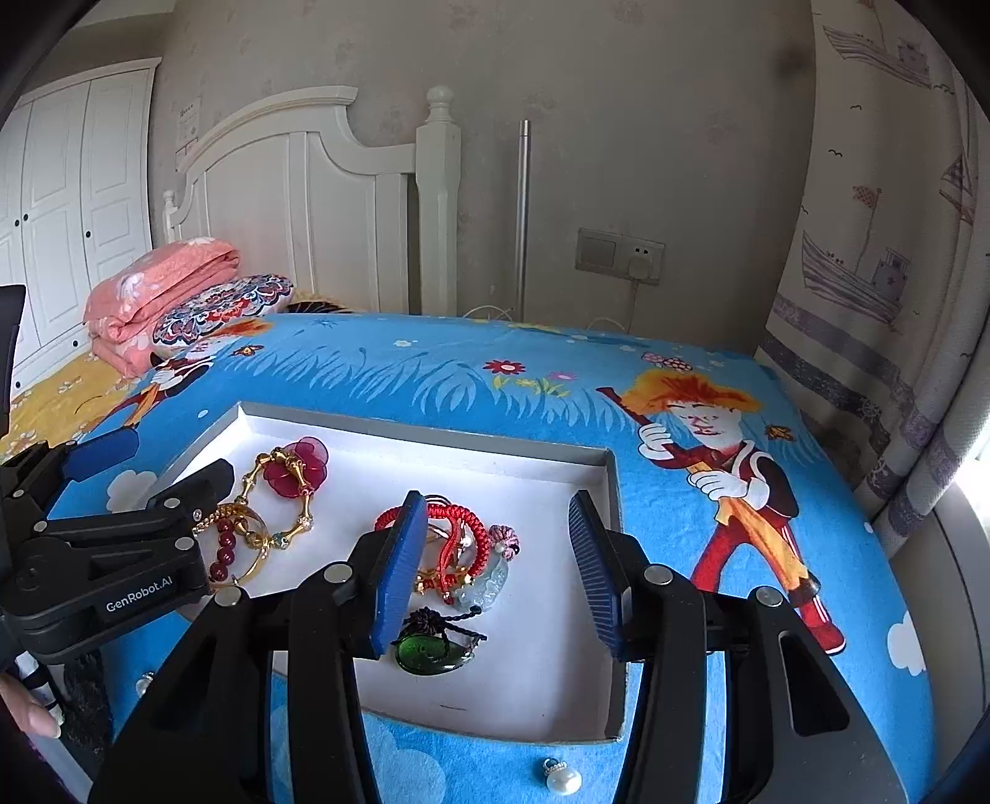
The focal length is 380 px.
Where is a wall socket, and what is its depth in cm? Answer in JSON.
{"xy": [603, 252], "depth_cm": 69.4}
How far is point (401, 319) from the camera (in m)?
0.488
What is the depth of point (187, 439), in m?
0.266
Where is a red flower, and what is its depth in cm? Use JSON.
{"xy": [500, 367], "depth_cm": 38.5}
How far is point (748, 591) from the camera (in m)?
0.169
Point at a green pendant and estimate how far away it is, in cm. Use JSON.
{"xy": [421, 654], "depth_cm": 14.0}
